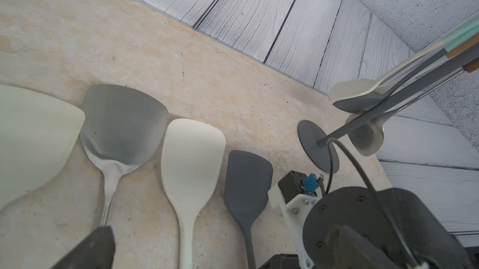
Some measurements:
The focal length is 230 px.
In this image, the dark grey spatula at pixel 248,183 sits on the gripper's right.
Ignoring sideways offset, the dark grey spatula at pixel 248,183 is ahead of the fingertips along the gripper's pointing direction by 189 mm.
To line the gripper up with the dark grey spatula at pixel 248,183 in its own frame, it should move 47 mm to the right and 162 mm down.
